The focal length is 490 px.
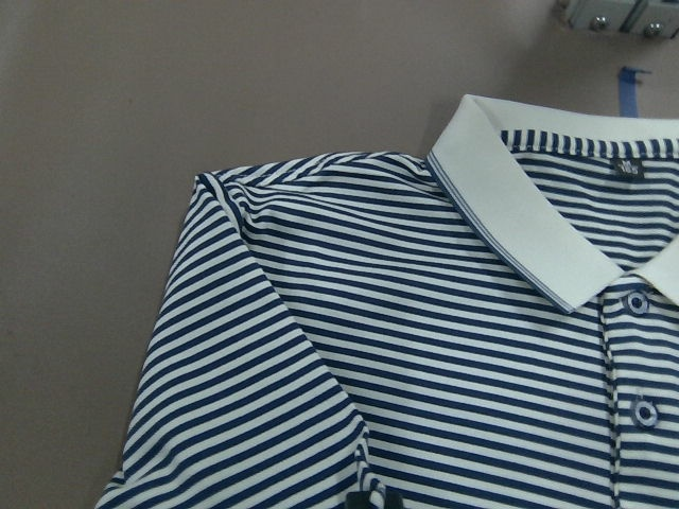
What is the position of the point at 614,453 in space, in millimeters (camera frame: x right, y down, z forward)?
(112, 80, 200)

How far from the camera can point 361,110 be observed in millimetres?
277

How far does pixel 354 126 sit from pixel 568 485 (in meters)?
0.20

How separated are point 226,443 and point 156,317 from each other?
74mm

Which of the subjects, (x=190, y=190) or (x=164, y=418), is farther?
(x=190, y=190)

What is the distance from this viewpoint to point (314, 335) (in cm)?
22.3

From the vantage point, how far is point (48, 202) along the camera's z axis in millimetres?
256

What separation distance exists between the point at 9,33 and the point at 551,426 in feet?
1.23

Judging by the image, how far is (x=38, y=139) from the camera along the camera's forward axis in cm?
27.3

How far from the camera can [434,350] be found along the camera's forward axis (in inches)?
8.60

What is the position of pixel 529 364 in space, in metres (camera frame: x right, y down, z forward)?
(0.083, 0.047, 0.215)

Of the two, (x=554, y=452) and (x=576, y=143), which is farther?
(x=576, y=143)

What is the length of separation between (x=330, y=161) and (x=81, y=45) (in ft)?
0.59

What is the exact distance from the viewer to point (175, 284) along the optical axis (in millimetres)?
223

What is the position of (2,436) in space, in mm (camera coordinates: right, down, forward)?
(-143, 76, 208)

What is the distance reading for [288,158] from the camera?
265mm

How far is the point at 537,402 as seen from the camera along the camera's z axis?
0.21 metres

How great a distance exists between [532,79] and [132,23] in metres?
0.25

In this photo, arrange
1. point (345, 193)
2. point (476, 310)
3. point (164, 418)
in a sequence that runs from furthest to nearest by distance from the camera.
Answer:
point (345, 193) > point (476, 310) > point (164, 418)

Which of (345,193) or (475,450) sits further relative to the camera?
(345,193)

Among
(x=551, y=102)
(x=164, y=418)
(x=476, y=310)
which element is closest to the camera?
(x=164, y=418)

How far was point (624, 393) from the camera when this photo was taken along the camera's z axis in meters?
0.21

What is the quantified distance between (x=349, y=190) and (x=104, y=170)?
13.2cm
